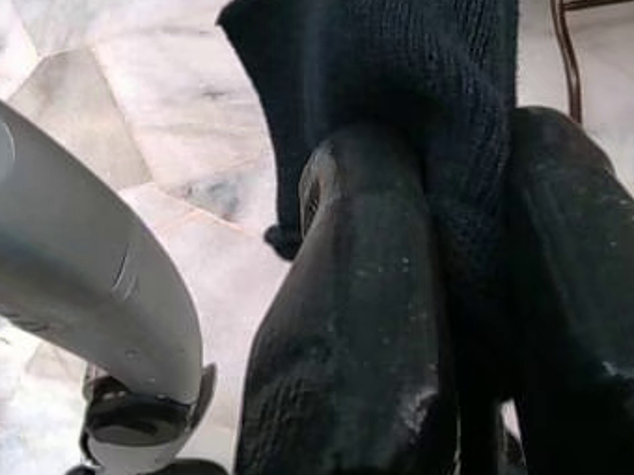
1. Depth reading at the spot at pixel 226,17? A rough figure will do.
The camera is separated from the spot at pixel 226,17 by 6 in.
2. camera distance: the spot at pixel 187,107 less than the spot at pixel 498,259?
nope
3. Would you say the spot at pixel 137,69 or the spot at pixel 8,457 is farther from the camera?
Between the spot at pixel 137,69 and the spot at pixel 8,457, the more distant from the lens is the spot at pixel 137,69.
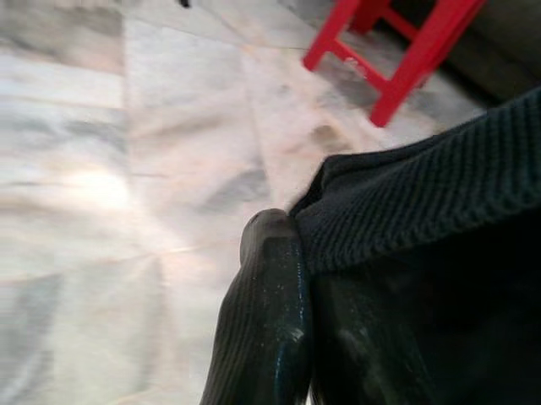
4. Depth reading at the spot at pixel 235,93? A rough figure will do.
The camera is separated from the spot at pixel 235,93 by 35 in.
5. camera distance: the spot at pixel 123,213 less than the spot at pixel 327,59?
yep
6. Would you say the spot at pixel 177,331 or the spot at pixel 421,84 is farther from the camera?
Between the spot at pixel 177,331 and the spot at pixel 421,84, the more distant from the lens is the spot at pixel 421,84.
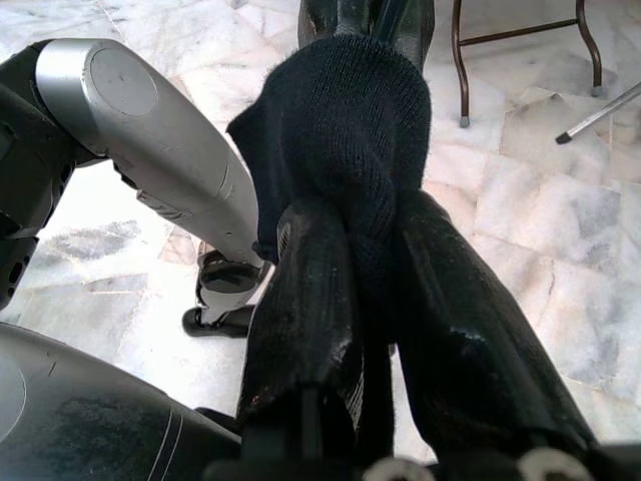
7. Depth reading at the spot at pixel 261,59? A rough figure will do.
The camera is separated from the spot at pixel 261,59 by 46 in.
8. camera distance: the spot at pixel 200,189 less than the spot at pixel 264,305?
nope
9. Would you say the spot at pixel 227,38 or the spot at pixel 376,238 is farther from the camera?
Between the spot at pixel 227,38 and the spot at pixel 376,238, the more distant from the lens is the spot at pixel 227,38.
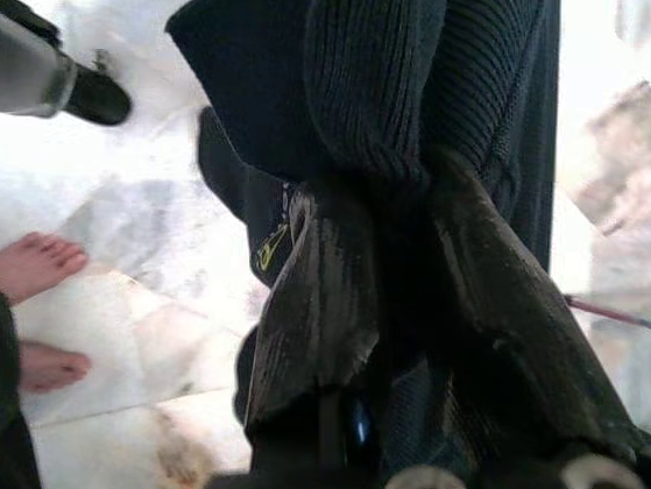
10. Depth reading at the spot at pixel 91,266? A rough figure will do.
The camera is separated from the spot at pixel 91,266 by 30 in.
11. camera distance: the spot at pixel 76,384 less than the spot at pixel 642,140?
yep
12. Would you say the spot at pixel 175,212 or the spot at pixel 381,70 is farther from the camera?
Between the spot at pixel 175,212 and the spot at pixel 381,70, the more distant from the lens is the spot at pixel 175,212.
